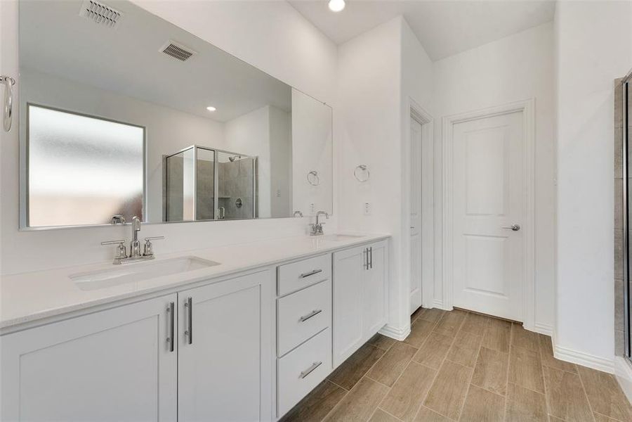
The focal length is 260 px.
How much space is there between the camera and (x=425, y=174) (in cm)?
288

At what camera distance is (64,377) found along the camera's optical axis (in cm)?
71

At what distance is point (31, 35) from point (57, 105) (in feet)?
0.91

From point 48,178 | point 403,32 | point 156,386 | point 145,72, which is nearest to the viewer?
point 156,386

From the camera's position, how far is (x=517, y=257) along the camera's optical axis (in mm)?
2486

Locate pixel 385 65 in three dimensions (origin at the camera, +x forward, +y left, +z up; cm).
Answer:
(229, -61, 127)

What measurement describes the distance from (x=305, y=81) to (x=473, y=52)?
1.82 metres

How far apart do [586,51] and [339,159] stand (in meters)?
1.93

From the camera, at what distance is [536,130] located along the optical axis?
2357mm

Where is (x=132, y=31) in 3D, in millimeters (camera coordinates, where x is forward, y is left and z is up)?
(1311, 921, 900)

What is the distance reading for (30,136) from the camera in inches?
41.4

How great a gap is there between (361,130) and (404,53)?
732 millimetres

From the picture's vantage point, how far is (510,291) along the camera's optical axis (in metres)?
2.52

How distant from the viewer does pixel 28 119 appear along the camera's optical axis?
1.05 metres

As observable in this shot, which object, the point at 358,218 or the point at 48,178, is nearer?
the point at 48,178

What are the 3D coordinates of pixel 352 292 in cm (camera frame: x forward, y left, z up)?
(179, -25, -55)

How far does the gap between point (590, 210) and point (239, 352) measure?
94.7 inches

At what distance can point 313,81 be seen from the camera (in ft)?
7.84

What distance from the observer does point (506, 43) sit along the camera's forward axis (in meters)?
2.51

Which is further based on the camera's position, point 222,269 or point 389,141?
point 389,141

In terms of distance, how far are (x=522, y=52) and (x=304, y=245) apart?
107 inches

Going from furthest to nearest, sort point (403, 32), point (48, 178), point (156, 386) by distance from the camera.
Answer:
point (403, 32), point (48, 178), point (156, 386)

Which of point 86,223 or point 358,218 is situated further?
point 358,218
